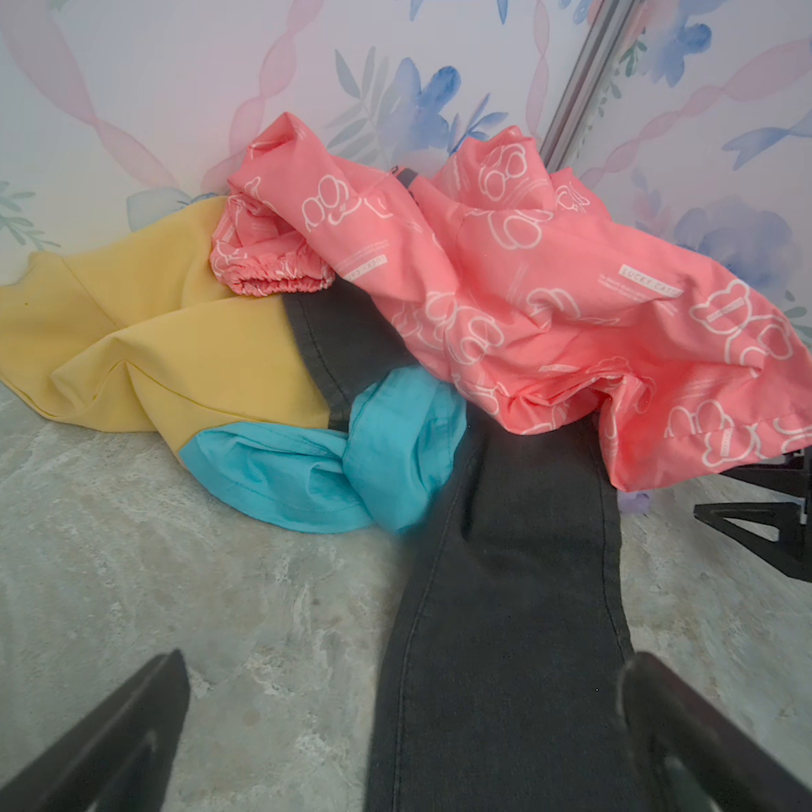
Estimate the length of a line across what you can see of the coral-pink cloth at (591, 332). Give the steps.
Real span ≈ 43.5 cm
Endpoints: (277, 120), (775, 456)
Apparent span = √((775 - 277)² + (456 - 120)²) = 601 px
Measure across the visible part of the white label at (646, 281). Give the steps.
Real span ≈ 3.9 cm
Endpoints: (620, 269), (680, 296)
Apparent span = √((680 - 620)² + (296 - 269)²) = 66 px
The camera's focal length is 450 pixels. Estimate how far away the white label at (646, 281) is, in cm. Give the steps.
Distance from the camera = focal length × real span / apparent span = 450 × 3.9 / 66 = 26.6 cm
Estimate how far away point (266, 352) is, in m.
0.353
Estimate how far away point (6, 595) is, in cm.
26.3
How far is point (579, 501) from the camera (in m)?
0.345
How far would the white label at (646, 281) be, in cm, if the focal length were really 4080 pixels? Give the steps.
Distance from the camera = focal length × real span / apparent span = 4080 × 3.9 / 66 = 241.1 cm
